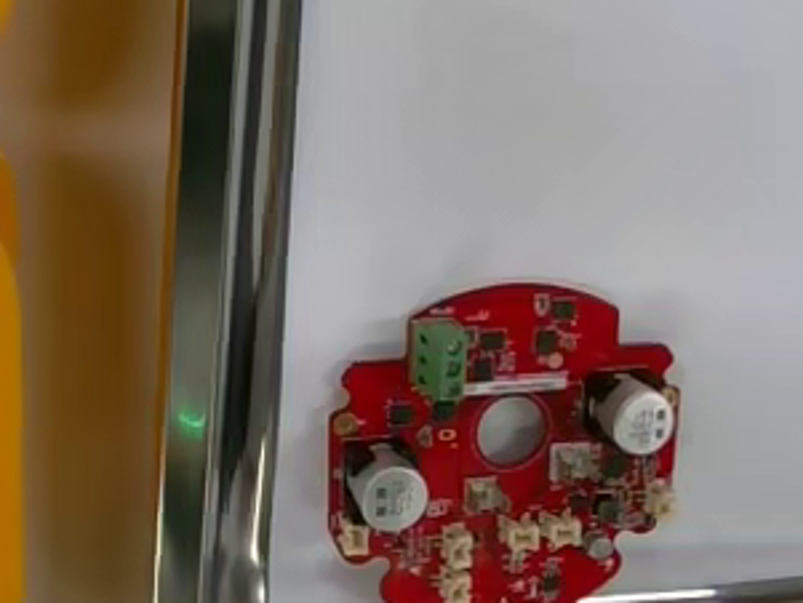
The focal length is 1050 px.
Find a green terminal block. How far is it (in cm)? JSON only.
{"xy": [438, 358], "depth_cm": 24.4}
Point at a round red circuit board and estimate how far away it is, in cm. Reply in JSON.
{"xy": [502, 454], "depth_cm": 26.2}
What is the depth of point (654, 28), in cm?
23.9
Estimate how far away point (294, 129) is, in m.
0.228
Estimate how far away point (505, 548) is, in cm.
26.3
